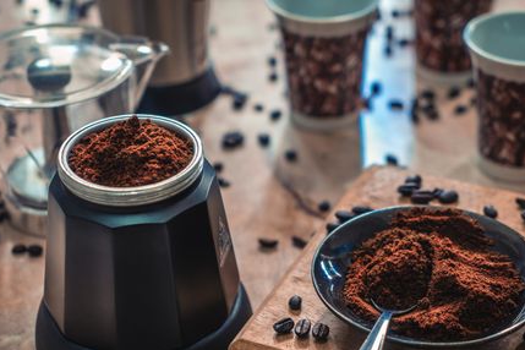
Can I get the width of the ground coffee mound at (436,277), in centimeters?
about 7.9 centimeters
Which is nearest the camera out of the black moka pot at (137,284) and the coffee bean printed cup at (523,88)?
the black moka pot
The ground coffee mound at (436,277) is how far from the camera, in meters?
about 0.640 meters
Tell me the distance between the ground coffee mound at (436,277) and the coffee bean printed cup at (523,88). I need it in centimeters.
about 18.1 centimeters
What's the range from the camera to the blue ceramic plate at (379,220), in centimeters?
about 69.0 centimeters
